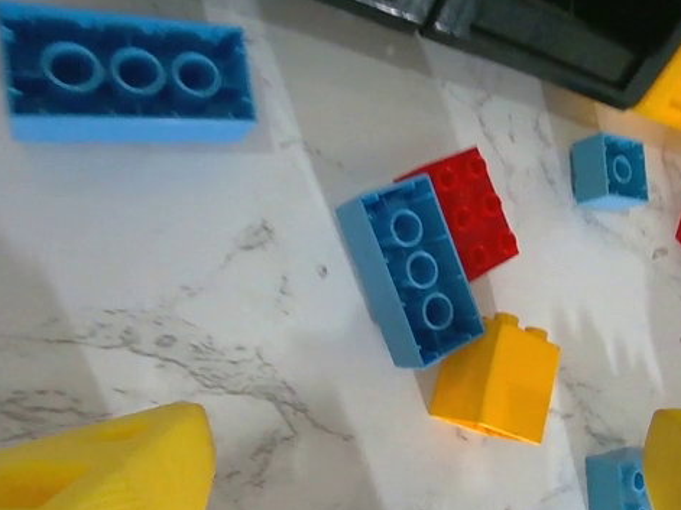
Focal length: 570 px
Reading the image line by line, starting at the top like a page of text, which of the yellow lego at <493, 389> or the blue oblong lego at <393, 227> comes later? -> the yellow lego
A caption banner slides in from one edge of the photo. From which edge, bottom or top, must it come to cover the yellow lego at <493, 389> before the blue oblong lego at <393, 227>? -> bottom
When adding a border on one side to centre the yellow lego at <493, 389>, which side is left without a border, right or left? -> left
Hit the yellow lego at <493, 389> from its left side, as seen in the image: would it move toward the picture's middle? -> no
